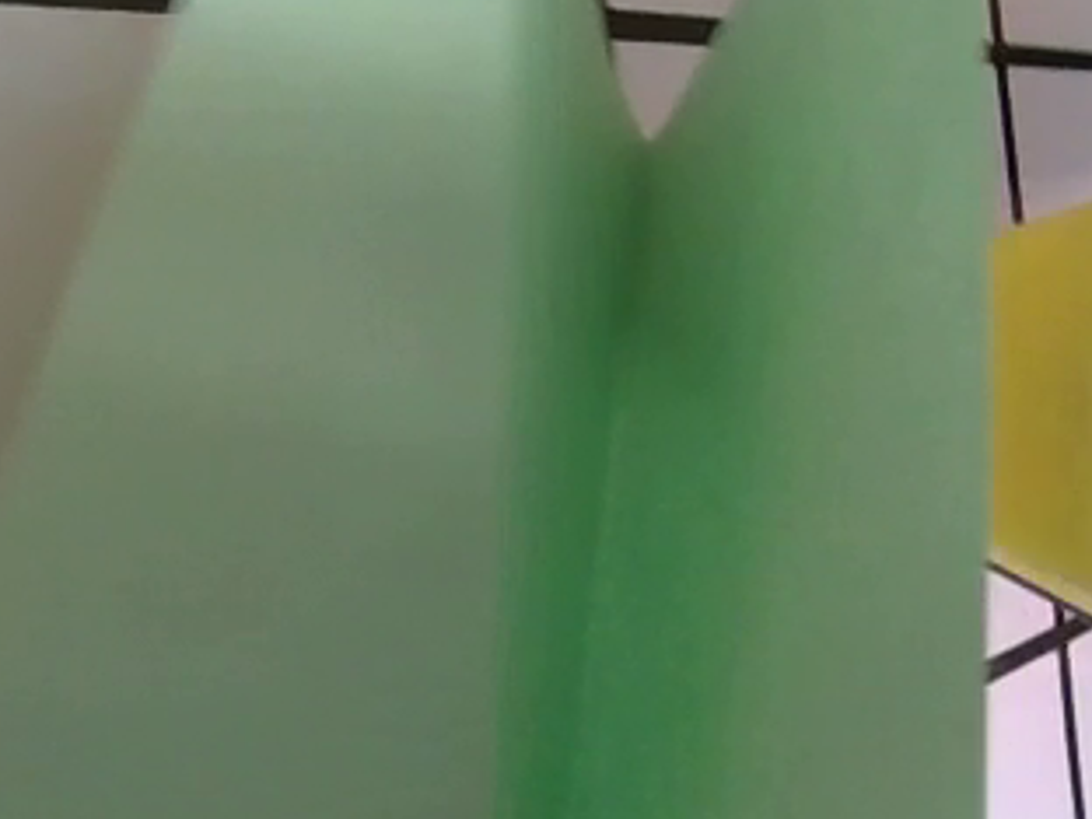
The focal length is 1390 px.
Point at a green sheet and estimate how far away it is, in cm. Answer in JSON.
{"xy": [442, 785], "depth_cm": 13.9}
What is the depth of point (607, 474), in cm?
16.1
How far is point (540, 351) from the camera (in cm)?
15.1
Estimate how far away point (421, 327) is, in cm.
14.1
